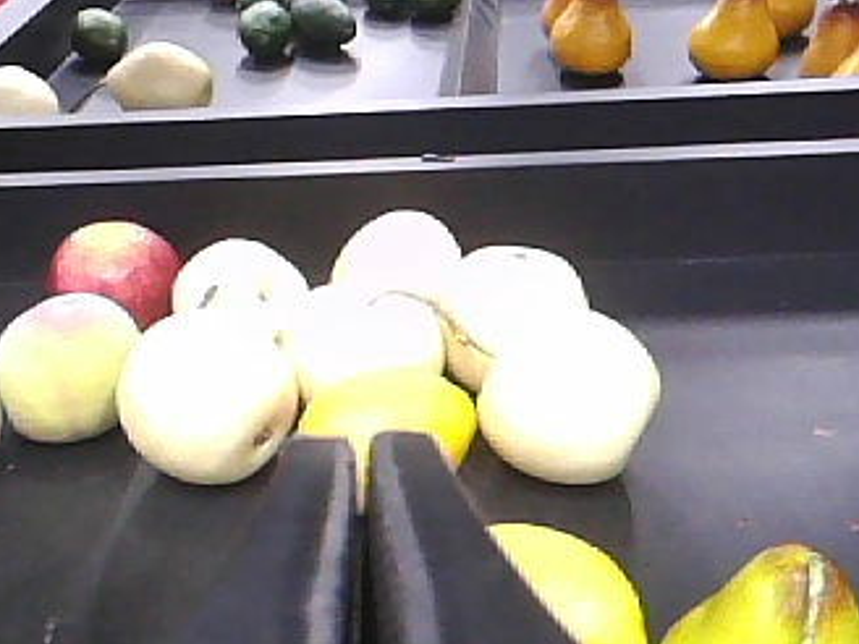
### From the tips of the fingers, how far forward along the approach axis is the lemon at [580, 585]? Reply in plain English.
The remaining forward travel before the fingers are even with the lemon at [580, 585] is 27.5 cm.

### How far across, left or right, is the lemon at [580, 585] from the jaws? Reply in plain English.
The left-right offset of the lemon at [580, 585] with respect to the end effector is 8.2 cm to the right.

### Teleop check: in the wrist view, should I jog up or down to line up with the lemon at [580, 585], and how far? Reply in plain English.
The end-effector-frame vertical offset from the gripper line to the lemon at [580, 585] comes out to 21.5 cm down.

